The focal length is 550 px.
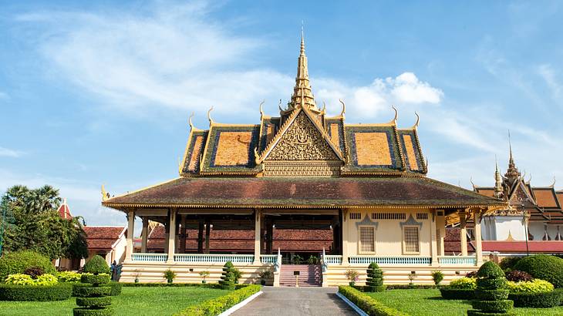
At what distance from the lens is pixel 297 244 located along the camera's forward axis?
39.0 m

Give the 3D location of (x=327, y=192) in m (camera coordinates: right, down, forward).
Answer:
(2.36, 1.76, 28.31)

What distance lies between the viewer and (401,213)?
27516 mm

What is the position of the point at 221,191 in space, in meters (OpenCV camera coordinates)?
(-3.12, 1.75, 28.80)

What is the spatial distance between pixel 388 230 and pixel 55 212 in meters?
19.4

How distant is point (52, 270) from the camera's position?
2055 centimetres

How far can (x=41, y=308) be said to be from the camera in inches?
580

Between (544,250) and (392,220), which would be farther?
(544,250)

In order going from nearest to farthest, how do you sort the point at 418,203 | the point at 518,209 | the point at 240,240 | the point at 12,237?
the point at 418,203
the point at 12,237
the point at 240,240
the point at 518,209

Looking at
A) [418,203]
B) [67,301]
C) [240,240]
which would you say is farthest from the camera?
[240,240]

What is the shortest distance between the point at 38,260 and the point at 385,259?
15376mm

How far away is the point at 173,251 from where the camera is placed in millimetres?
27547

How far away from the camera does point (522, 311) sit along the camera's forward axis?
14180mm

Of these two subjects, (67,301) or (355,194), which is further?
(355,194)

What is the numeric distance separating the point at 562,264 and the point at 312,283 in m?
11.7

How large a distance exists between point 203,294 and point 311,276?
8429mm

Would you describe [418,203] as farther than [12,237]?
No

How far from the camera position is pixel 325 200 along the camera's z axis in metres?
27.2

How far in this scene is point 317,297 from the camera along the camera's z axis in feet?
64.5

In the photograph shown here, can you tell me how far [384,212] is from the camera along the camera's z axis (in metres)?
27.5

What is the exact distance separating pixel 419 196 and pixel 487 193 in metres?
39.4

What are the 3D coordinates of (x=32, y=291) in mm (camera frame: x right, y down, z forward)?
(-7760, 4162, 17156)

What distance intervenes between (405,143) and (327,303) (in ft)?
59.3
